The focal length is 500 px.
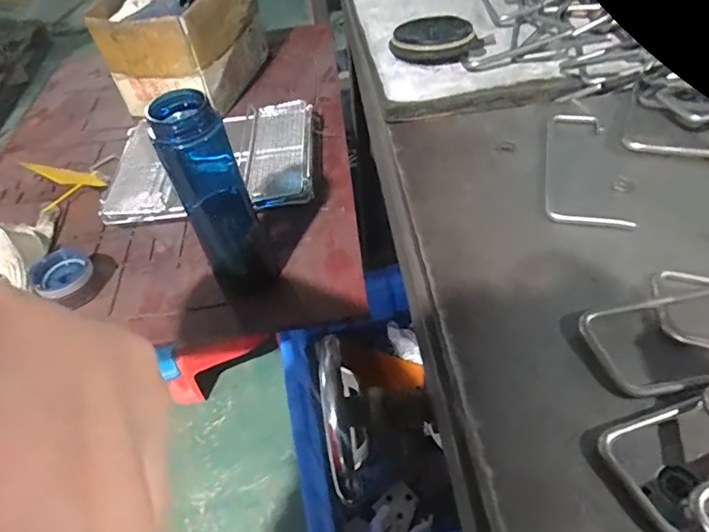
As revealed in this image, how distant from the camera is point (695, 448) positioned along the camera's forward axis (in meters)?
0.225

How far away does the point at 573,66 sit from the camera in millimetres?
443

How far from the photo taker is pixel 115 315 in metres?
0.644

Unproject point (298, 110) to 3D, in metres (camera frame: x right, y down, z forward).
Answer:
(-0.091, -0.255, 0.814)

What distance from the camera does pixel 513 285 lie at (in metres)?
0.295

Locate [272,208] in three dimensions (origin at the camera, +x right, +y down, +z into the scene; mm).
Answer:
(-116, -82, 702)

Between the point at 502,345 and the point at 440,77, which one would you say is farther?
the point at 440,77

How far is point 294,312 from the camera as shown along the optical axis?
0.581 metres

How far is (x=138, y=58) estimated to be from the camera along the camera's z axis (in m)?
0.807

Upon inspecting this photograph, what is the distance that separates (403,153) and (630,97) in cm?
19.6

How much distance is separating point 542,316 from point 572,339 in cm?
2.0

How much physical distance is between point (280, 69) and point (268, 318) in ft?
1.972

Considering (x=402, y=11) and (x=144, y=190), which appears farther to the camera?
(x=144, y=190)

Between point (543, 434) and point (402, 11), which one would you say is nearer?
point (543, 434)

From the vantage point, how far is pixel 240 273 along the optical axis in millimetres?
597

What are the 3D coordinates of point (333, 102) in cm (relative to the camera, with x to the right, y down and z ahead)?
(-3.9, -29.9, 90.5)

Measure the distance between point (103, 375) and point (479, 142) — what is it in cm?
34.0

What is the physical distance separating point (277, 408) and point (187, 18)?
0.827 meters

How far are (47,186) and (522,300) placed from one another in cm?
83.5

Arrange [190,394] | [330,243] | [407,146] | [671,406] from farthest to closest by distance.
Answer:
[190,394] → [330,243] → [407,146] → [671,406]

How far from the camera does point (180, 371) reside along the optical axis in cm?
108.1

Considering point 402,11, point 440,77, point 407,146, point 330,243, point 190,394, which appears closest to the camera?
point 407,146

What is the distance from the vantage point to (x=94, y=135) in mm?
875
